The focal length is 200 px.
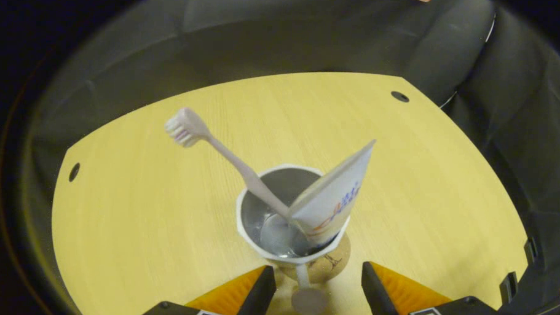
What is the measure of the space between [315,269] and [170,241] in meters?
0.212

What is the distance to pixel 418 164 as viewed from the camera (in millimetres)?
316

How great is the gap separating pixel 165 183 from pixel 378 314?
351mm

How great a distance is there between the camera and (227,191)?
0.943 feet

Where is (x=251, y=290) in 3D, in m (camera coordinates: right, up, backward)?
(-0.022, -0.091, -0.095)

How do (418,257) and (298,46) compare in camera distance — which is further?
(298,46)

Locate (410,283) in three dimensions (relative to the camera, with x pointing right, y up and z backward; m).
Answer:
(0.079, -0.086, -0.077)

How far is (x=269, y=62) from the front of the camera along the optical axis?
487mm

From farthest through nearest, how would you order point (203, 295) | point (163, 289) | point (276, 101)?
point (276, 101) → point (163, 289) → point (203, 295)

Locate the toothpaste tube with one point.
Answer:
(333,198)

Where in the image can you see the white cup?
(287, 180)

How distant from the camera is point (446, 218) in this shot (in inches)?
9.31

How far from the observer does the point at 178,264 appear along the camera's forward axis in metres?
0.211

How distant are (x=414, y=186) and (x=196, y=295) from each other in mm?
396

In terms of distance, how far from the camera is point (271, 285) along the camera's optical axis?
0.394 feet

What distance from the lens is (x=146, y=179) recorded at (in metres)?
0.309

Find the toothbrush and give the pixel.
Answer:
(184, 128)

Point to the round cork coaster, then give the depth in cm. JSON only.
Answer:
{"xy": [330, 261], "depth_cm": 21.1}

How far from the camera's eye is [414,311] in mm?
45

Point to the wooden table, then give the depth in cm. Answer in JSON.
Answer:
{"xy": [152, 220], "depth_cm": 25.5}

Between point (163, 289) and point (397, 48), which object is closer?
point (163, 289)

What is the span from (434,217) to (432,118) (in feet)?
1.187
